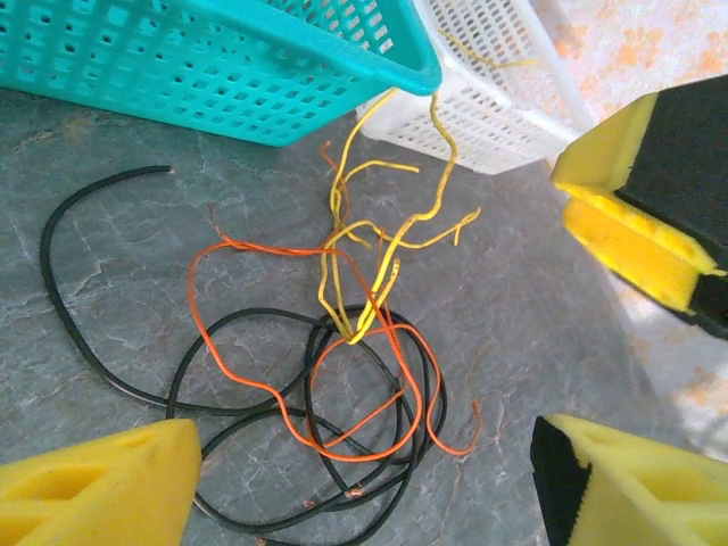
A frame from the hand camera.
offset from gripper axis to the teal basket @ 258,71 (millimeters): 49 to the left and 67 up
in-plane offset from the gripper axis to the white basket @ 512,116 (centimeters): 10.5 to the right and 3.5 up
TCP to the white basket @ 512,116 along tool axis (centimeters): 27.0
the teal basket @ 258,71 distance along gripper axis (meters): 0.153
